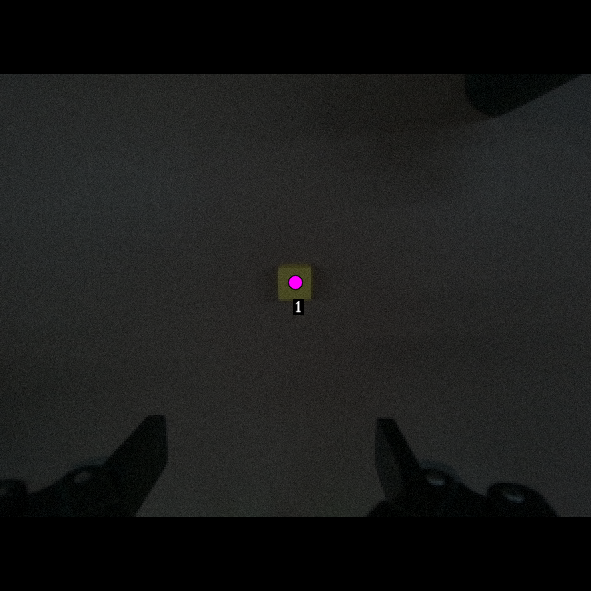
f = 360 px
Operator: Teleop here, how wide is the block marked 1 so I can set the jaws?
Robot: The block marked 1 has a width of 52 mm.
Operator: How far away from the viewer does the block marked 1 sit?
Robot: From the viewpoint of this photo, the block marked 1 is 515 mm away.
